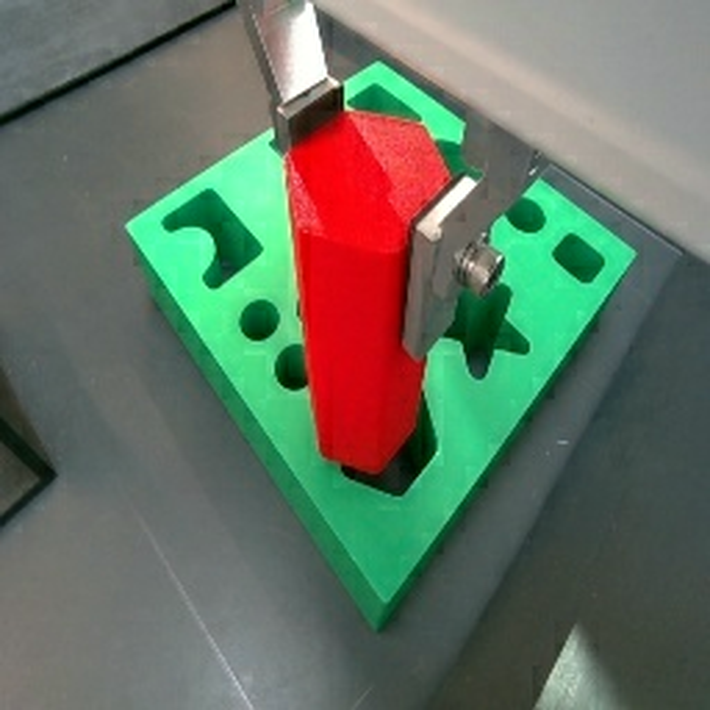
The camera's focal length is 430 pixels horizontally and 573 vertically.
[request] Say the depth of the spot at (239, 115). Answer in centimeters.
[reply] around 40.9 cm
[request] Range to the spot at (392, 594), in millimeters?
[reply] around 179 mm
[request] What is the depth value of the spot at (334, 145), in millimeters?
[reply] around 133 mm
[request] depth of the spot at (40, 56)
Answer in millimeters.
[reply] around 406 mm
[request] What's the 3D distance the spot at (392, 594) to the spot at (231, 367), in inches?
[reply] around 4.5 in
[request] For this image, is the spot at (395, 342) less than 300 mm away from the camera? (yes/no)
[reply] yes
